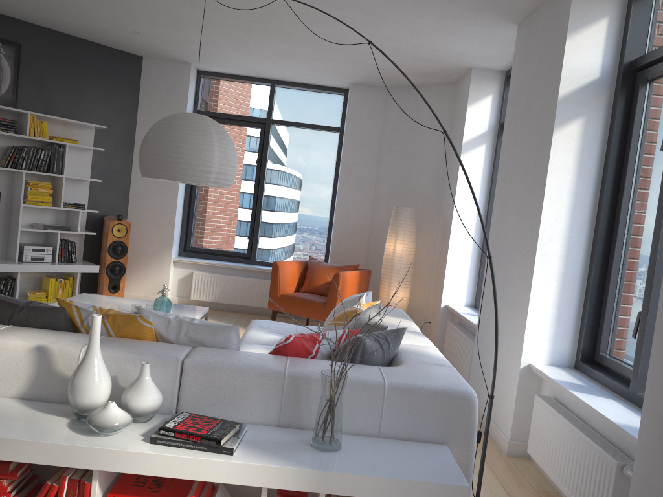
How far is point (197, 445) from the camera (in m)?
2.13
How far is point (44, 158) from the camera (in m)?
6.06
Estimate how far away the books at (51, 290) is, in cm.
626.8
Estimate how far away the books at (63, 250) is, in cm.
637.0
